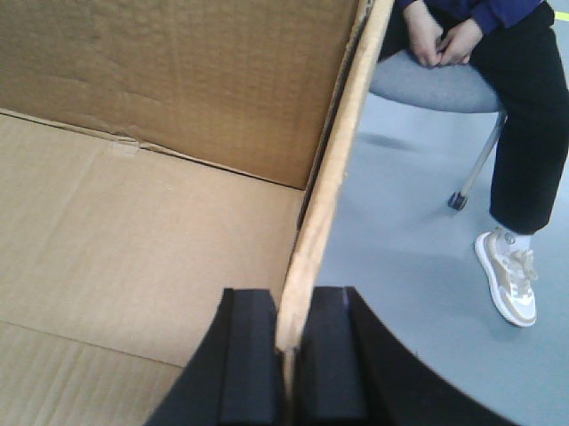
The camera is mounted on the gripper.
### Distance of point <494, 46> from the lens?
91.1 centimeters.

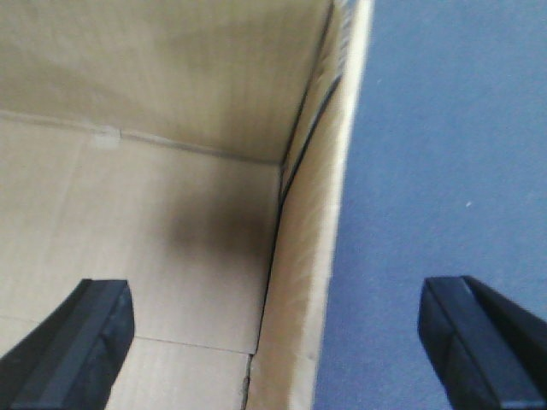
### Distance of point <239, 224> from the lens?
33.0 centimeters.

